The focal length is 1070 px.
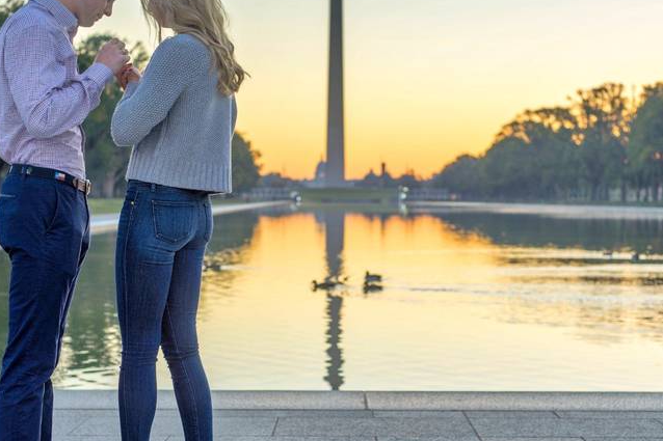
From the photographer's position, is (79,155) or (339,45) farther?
(339,45)

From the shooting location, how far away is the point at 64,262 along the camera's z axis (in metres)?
3.82

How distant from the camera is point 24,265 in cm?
376

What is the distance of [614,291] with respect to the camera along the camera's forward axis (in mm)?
16962

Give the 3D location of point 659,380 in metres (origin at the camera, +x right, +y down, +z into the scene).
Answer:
(2.87, 1.40, 9.32)

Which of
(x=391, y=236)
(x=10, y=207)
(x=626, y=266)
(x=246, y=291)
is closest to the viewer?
(x=10, y=207)

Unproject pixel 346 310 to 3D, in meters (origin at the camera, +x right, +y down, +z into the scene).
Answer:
(0.20, 1.21, 14.21)

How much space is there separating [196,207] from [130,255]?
1.02ft

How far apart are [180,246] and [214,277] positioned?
1486 cm

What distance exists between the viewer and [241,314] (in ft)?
44.7

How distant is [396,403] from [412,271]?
14.5 m

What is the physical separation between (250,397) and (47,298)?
2.43 metres

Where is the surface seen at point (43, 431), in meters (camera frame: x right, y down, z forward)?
(-1.10, 0.81, 4.09)

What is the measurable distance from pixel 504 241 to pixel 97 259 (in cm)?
1372

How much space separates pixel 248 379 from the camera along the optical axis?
9.33 metres

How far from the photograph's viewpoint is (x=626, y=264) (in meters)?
22.4

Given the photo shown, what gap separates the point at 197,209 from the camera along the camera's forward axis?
13.0 feet

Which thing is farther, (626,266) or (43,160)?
(626,266)

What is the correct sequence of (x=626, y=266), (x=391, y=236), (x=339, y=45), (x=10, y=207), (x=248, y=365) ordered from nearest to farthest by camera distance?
(x=10, y=207) < (x=248, y=365) < (x=626, y=266) < (x=391, y=236) < (x=339, y=45)

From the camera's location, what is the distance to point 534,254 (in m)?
25.2

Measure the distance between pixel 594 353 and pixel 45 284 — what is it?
8041 millimetres

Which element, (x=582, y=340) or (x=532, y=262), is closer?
(x=582, y=340)

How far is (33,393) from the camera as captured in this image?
381 cm
